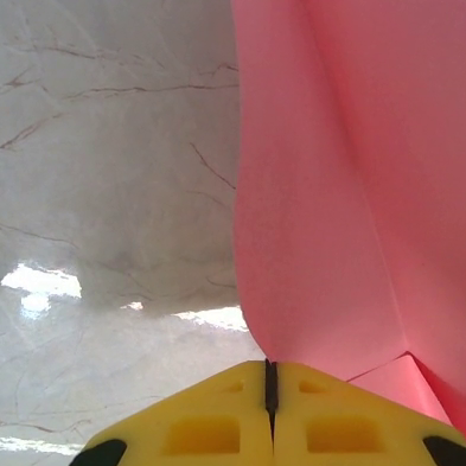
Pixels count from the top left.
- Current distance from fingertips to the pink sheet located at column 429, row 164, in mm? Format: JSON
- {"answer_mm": 55}
